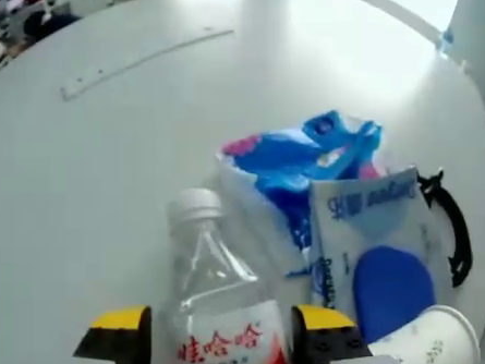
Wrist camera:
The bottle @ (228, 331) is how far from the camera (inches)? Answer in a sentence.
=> From the viewpoint of this photo, the bottle @ (228, 331) is 3.1 in away.
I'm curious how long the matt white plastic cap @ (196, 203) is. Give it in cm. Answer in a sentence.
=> From one end to the other, the matt white plastic cap @ (196, 203) is roughly 2.8 cm.
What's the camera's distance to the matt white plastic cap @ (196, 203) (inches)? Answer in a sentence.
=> Relative to the camera, the matt white plastic cap @ (196, 203) sits at a depth of 4.7 in.
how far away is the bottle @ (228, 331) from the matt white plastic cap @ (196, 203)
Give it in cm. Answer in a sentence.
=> The real-world distance between the matt white plastic cap @ (196, 203) and the bottle @ (228, 331) is approximately 6.5 cm.
